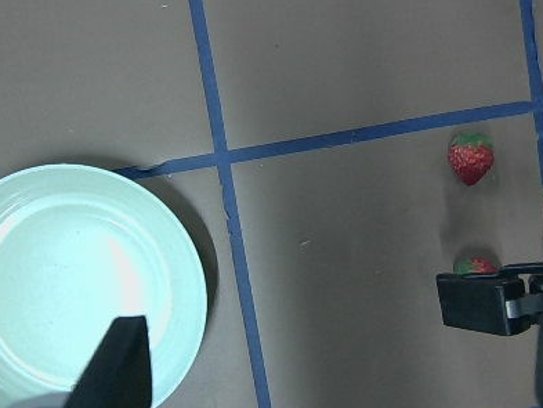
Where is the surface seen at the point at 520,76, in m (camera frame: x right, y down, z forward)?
(0.179, -0.091, 0.454)

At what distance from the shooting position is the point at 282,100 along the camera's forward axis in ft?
1.50

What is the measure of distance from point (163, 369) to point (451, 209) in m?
0.24

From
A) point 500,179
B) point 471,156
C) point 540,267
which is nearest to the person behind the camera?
point 540,267

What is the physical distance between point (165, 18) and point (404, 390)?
0.32 meters

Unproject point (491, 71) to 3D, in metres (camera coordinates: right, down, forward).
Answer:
(0.157, -0.095, 0.454)

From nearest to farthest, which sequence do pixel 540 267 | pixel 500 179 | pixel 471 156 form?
pixel 540 267 < pixel 471 156 < pixel 500 179

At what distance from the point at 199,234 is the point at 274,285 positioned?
0.217 feet

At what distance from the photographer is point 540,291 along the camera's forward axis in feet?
1.04

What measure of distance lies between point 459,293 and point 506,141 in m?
0.16

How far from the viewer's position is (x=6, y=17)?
0.45 meters

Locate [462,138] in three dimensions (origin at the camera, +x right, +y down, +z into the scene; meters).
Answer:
(0.133, -0.045, 0.445)

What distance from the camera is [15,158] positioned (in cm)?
46.6

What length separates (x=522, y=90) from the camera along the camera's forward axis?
0.46 m

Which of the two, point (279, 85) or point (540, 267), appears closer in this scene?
point (540, 267)

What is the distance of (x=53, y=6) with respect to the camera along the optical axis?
451mm

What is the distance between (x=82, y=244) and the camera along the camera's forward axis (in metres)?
0.47

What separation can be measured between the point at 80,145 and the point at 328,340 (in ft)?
0.75

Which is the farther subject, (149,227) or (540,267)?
(149,227)

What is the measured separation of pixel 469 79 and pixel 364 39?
0.265 ft

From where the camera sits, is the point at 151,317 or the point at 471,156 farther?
the point at 151,317

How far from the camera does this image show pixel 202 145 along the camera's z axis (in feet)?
1.52

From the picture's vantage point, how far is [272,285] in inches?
18.79
